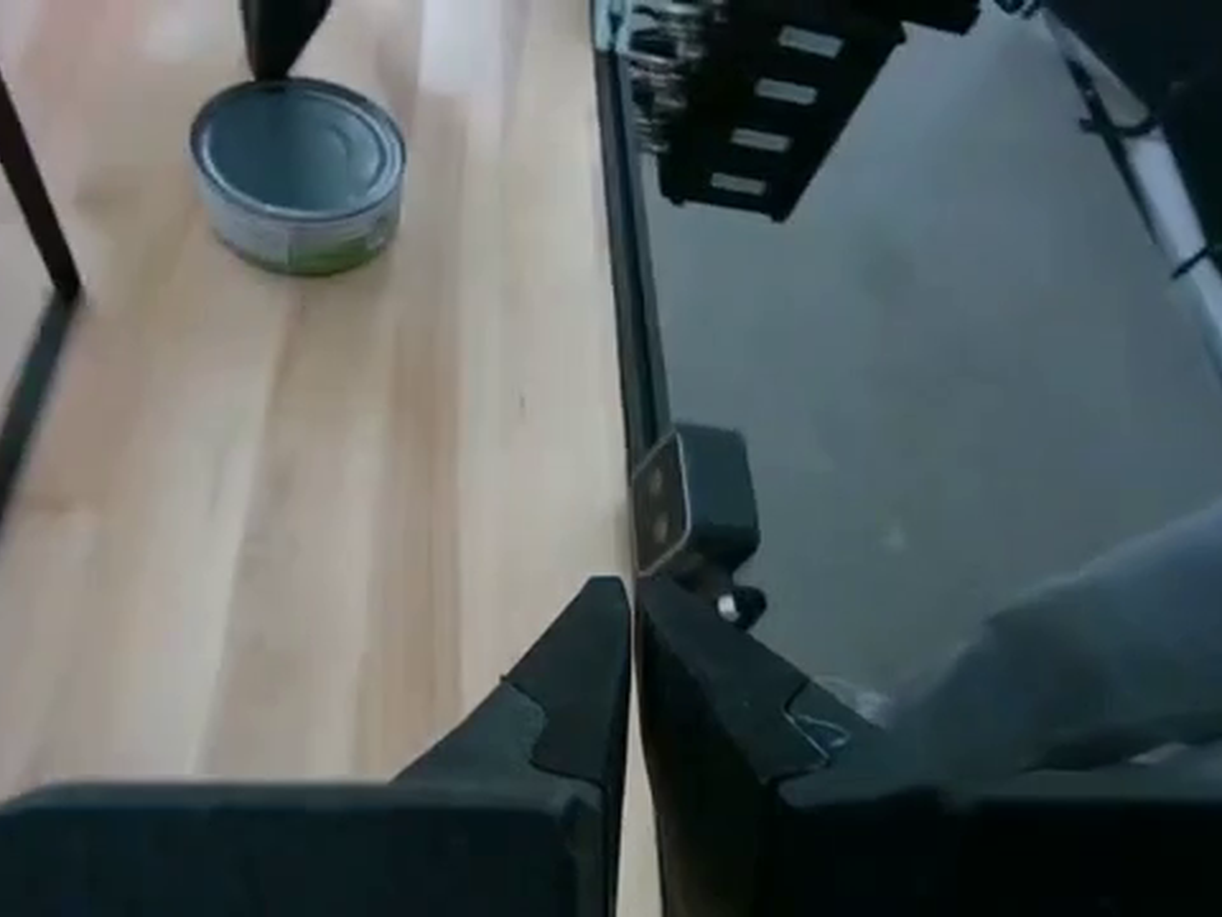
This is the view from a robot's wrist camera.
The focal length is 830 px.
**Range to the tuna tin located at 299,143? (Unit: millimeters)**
340mm

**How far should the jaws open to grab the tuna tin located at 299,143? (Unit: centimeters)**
7.7cm

